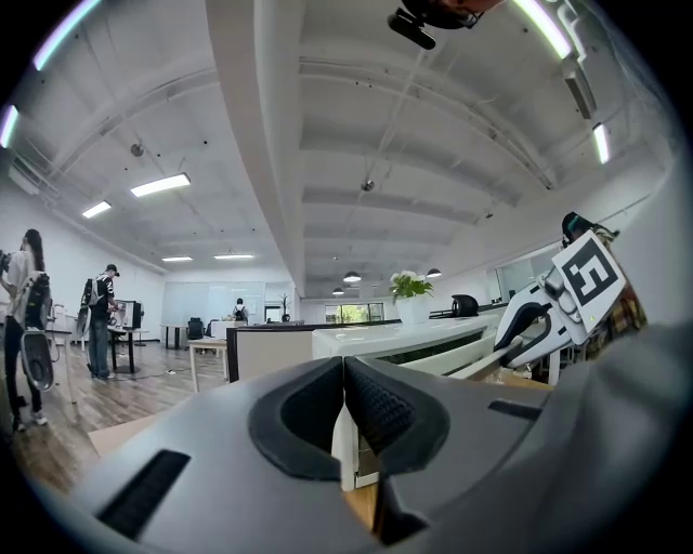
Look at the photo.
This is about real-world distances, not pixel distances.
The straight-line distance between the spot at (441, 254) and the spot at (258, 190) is 6.0 metres.
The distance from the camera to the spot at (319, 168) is 2.6 metres.
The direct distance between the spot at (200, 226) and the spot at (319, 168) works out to 3.7 metres.
